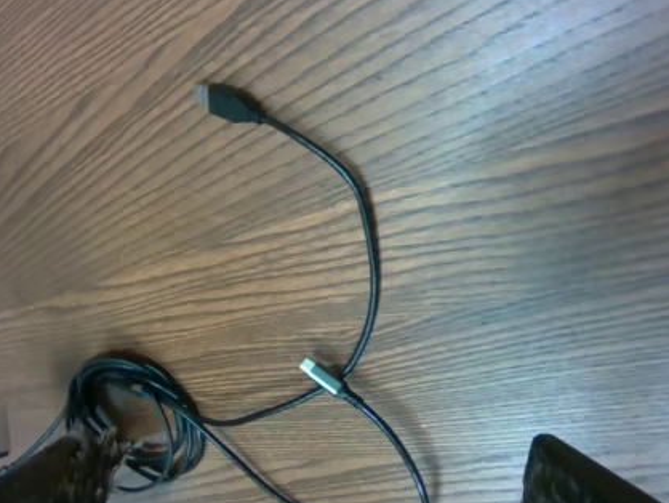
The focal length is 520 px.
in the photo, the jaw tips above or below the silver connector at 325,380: below
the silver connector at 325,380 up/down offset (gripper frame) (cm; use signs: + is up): -12.5
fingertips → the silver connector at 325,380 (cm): 23.0
